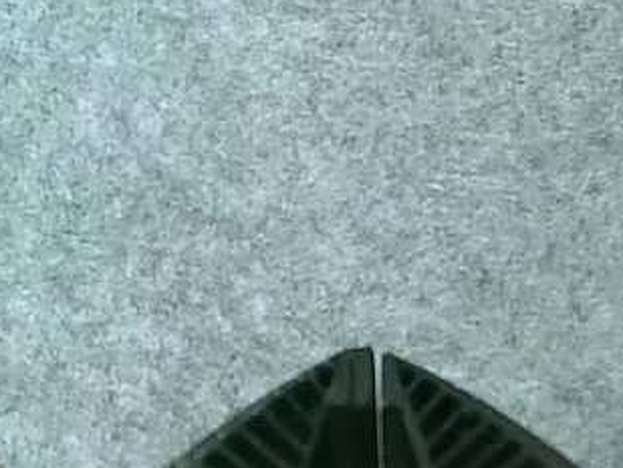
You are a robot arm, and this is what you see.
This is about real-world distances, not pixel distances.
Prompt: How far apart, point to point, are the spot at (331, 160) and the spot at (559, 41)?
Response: 67 mm

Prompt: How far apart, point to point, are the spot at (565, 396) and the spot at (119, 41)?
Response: 161 mm

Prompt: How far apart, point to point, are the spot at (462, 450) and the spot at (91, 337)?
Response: 187 mm

